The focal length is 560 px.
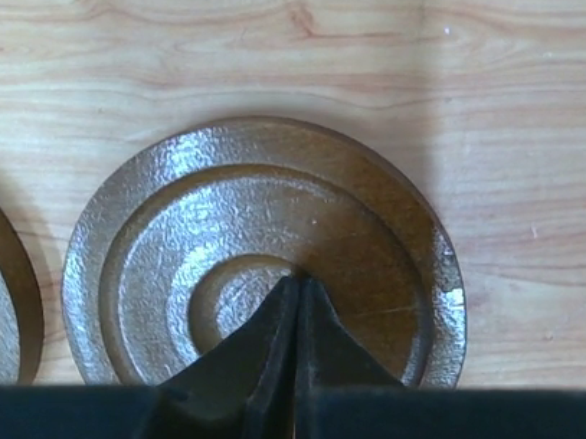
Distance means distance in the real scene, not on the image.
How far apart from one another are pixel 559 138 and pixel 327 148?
0.057 meters

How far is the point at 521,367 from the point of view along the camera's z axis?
15.2 centimetres

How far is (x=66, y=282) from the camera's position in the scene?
155mm

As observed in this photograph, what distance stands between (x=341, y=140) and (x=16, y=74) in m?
0.088

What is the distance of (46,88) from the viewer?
0.151 m

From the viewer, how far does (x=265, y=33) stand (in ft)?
0.453

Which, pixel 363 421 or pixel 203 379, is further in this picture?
pixel 203 379

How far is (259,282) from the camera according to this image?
5.90 inches

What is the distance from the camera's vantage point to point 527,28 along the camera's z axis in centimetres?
12.8

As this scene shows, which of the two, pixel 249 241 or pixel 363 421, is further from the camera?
pixel 249 241

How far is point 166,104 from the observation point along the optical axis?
14.7cm

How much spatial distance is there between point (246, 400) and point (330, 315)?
4.4 centimetres

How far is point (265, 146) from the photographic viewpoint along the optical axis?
0.456 ft

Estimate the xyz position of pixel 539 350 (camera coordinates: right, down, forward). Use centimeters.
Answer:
(6.8, 3.6, 15.0)

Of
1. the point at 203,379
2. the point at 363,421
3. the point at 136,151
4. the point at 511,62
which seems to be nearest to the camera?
the point at 363,421

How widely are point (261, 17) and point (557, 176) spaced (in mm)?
83

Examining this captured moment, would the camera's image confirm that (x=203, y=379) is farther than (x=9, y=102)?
No

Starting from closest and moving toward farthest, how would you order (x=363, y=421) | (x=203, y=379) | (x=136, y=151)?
(x=363, y=421), (x=203, y=379), (x=136, y=151)

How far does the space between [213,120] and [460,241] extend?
7.1 cm

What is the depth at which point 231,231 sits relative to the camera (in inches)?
5.76

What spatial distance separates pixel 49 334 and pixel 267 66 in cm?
10.4

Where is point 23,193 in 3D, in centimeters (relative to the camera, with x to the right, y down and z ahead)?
(-7.5, -0.7, 16.1)

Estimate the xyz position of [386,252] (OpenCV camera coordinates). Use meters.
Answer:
(0.024, 0.008, 0.142)
